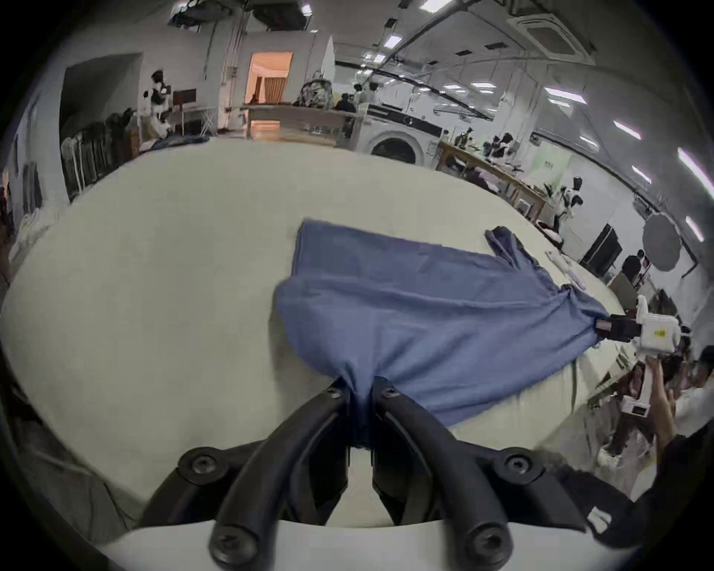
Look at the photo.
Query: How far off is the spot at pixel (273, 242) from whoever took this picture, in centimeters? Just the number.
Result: 27.6
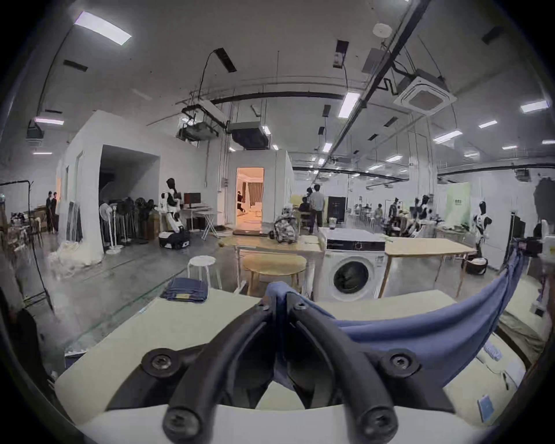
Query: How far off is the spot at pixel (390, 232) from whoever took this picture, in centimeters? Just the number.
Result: 563.0
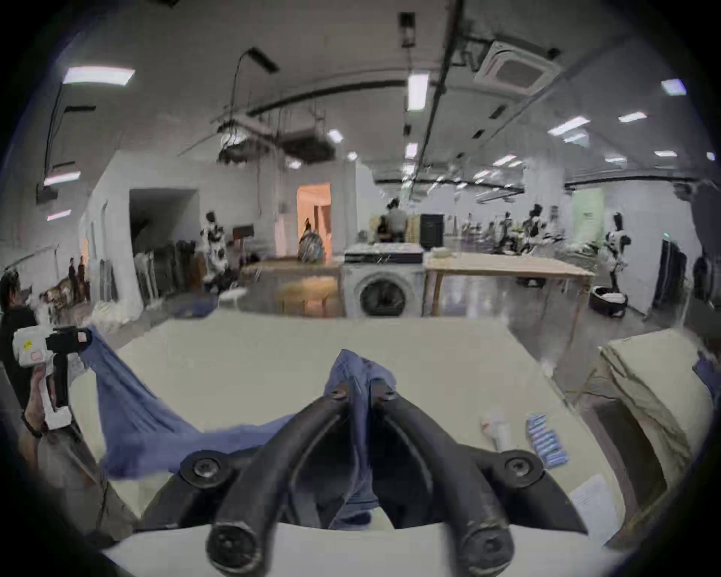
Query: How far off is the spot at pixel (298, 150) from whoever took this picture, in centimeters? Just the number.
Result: 485.9
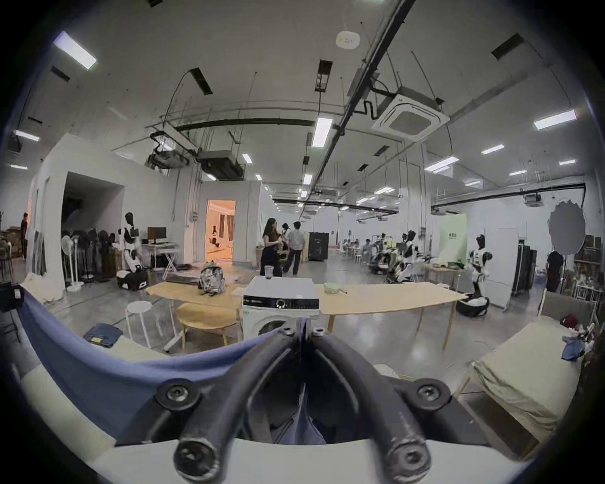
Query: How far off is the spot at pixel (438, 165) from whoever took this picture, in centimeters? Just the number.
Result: 356.6
